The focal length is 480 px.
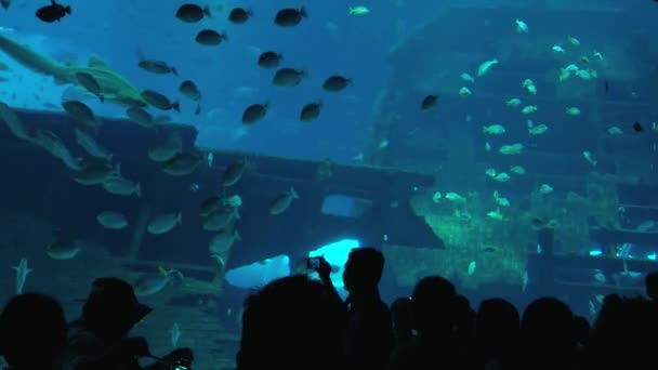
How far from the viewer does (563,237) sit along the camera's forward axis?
592 inches

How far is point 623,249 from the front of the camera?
2170 cm

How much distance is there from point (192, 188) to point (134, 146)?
5.05 feet

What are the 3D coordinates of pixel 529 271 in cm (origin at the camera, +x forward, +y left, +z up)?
(1443, -605, -259)

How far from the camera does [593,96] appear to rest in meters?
19.8

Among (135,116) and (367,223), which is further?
(367,223)

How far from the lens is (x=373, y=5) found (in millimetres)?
46156

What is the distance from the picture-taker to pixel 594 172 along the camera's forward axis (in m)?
16.7

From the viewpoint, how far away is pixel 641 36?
2241 cm

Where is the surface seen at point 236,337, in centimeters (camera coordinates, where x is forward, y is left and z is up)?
(862, 167, -274)

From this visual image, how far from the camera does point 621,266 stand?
13.4 meters

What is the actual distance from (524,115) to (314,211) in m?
13.5

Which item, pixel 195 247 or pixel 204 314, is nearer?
pixel 204 314

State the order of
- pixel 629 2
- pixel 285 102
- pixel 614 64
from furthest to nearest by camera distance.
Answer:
pixel 285 102, pixel 629 2, pixel 614 64

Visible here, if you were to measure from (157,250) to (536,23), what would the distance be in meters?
21.8

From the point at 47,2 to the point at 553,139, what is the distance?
57217mm

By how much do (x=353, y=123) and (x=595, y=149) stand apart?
31430 millimetres

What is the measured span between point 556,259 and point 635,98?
406 inches

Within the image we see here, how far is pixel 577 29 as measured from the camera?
76.8 feet

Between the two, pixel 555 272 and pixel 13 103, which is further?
pixel 13 103

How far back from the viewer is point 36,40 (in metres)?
62.7

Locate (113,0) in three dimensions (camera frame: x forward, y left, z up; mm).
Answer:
(53312, 24029, 20536)

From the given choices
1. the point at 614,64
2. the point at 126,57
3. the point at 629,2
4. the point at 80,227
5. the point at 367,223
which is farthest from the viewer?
the point at 126,57
